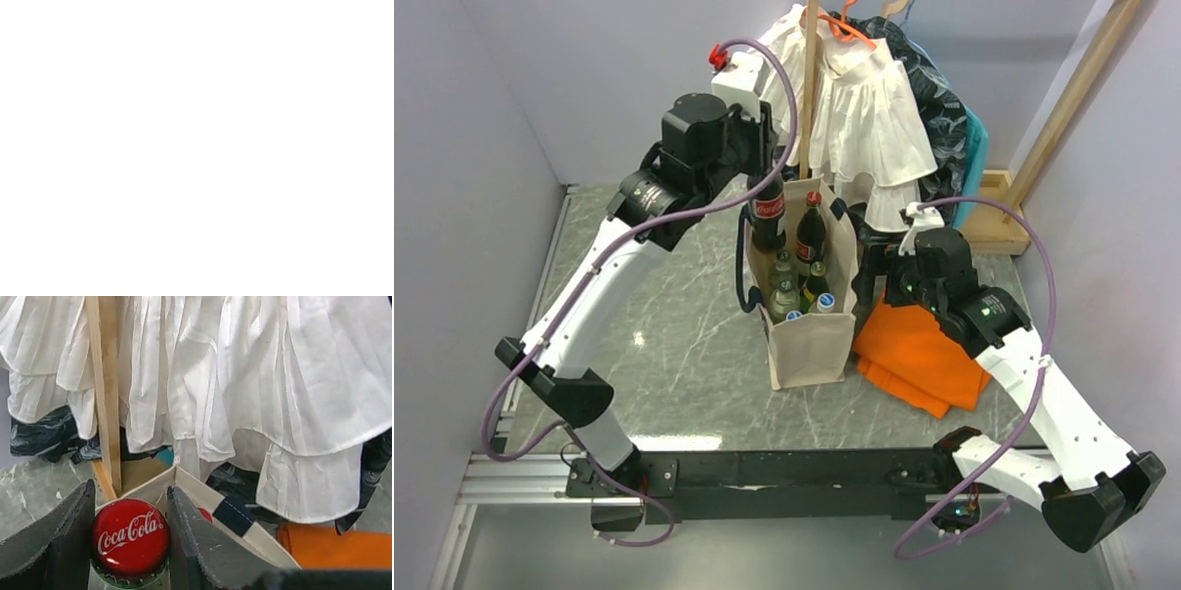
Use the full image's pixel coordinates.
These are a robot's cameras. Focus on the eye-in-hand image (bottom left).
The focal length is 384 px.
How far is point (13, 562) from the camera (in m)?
0.071
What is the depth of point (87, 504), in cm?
13.1
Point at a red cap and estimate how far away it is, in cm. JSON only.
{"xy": [131, 536], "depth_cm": 9.3}
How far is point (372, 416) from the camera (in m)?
0.336
